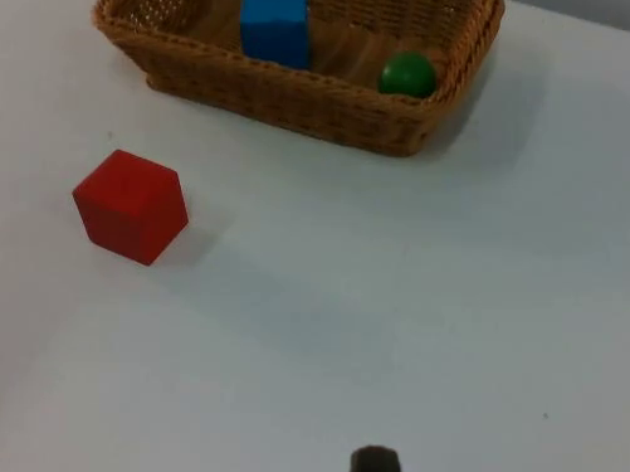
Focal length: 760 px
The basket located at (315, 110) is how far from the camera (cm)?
about 57.2cm
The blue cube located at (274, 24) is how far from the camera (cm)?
about 59.1cm
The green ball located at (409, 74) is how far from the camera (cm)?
about 57.1cm
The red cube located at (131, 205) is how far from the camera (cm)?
about 48.3cm
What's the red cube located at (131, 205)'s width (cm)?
about 6.7cm
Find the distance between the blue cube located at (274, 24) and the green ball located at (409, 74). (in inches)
about 4.4in
